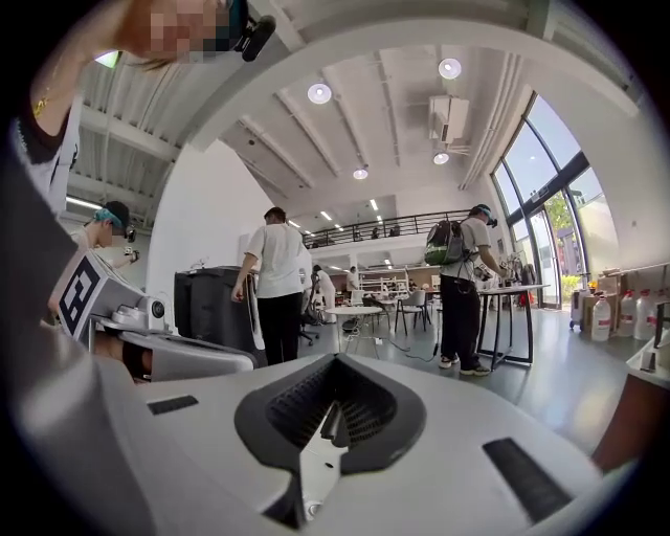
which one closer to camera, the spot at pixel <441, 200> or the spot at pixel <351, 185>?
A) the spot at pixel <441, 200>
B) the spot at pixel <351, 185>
A
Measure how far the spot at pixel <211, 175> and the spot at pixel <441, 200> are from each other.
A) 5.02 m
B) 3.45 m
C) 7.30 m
C
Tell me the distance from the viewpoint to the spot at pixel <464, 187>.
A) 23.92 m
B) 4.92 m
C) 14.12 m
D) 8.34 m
B
